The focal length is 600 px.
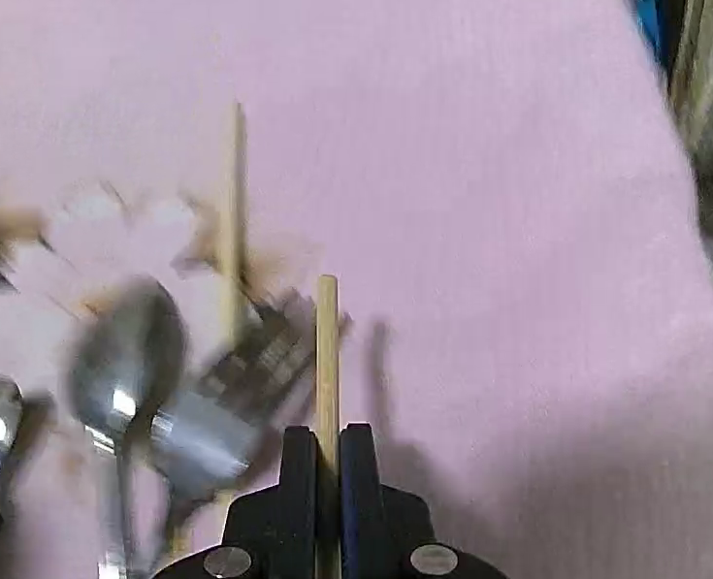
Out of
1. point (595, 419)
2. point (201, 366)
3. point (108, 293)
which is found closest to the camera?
point (595, 419)

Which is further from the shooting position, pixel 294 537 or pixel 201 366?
pixel 201 366

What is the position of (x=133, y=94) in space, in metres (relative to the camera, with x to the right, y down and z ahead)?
(-0.093, -0.083, 0.229)

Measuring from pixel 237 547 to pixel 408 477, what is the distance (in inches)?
2.57

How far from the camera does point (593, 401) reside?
0.137 metres

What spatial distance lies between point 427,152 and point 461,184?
17mm

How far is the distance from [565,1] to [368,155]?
106mm

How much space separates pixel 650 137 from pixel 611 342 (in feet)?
0.239

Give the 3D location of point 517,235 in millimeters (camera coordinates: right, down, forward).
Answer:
(46, -15, 164)

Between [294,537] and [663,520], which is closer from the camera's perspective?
[294,537]

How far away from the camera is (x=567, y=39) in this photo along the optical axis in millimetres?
194

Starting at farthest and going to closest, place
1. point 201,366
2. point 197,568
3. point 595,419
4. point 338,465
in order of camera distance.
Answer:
point 201,366, point 595,419, point 338,465, point 197,568

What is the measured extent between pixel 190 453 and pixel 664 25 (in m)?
1.003

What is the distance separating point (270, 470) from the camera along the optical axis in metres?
0.145

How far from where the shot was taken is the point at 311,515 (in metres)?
0.093

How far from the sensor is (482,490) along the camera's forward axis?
0.436 feet

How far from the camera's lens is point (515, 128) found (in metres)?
0.181

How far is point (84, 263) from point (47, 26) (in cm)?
17.6

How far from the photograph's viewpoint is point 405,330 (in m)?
0.158

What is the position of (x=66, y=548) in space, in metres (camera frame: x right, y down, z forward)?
(-0.082, 0.075, 0.145)

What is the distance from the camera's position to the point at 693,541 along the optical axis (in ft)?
0.379

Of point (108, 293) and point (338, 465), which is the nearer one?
point (338, 465)

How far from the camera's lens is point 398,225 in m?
0.174
